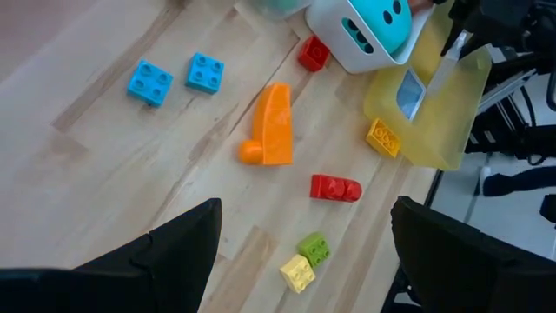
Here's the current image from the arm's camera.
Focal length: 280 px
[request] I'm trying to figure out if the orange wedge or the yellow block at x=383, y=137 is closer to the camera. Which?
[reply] The orange wedge.
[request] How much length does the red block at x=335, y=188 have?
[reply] 7.0 centimetres.
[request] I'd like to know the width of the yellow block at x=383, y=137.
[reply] 3.7 centimetres.
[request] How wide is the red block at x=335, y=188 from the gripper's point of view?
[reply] 2.9 centimetres.
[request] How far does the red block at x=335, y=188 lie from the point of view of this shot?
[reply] 35.6 centimetres.
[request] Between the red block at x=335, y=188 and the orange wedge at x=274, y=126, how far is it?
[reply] 11.3 centimetres.
